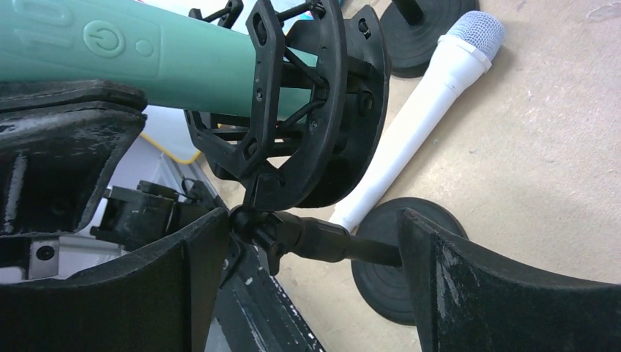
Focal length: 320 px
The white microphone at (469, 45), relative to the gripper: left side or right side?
Right
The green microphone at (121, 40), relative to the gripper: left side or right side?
Left
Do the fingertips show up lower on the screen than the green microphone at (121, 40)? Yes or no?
Yes
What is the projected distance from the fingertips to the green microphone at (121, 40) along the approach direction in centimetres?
1.0 cm
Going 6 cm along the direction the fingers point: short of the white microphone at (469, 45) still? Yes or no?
Yes
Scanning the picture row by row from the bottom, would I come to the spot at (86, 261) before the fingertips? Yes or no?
Yes
